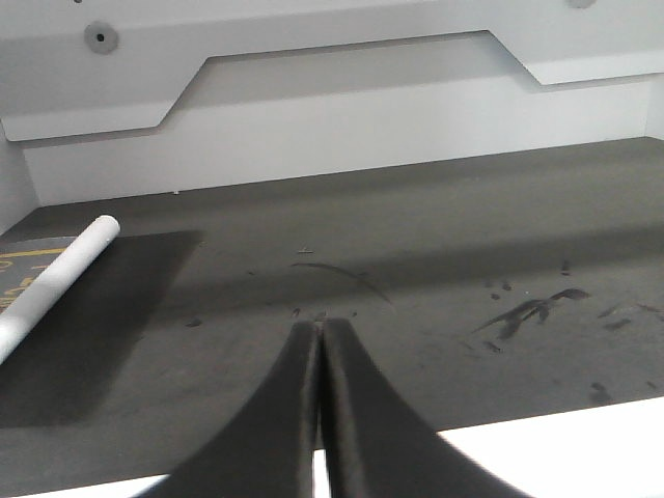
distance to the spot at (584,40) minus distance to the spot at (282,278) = 356 mm.
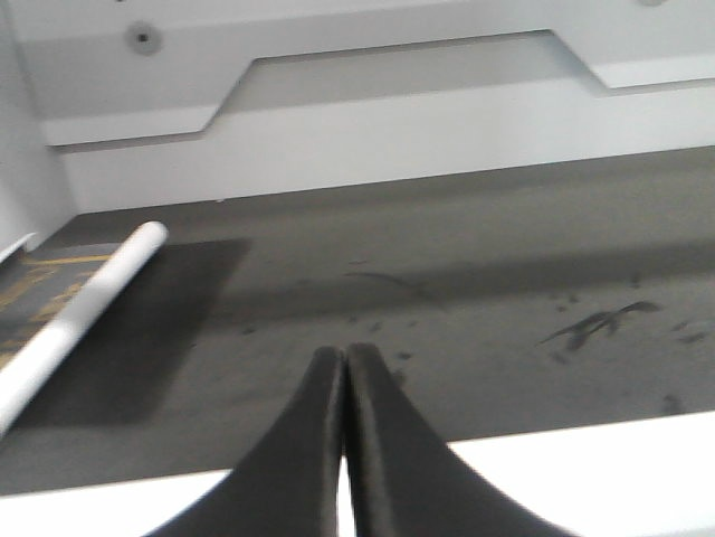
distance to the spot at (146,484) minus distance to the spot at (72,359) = -189 mm.
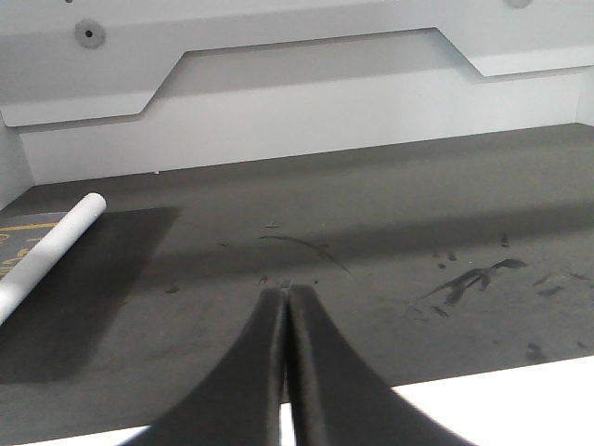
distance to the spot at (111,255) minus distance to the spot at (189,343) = 195 mm.
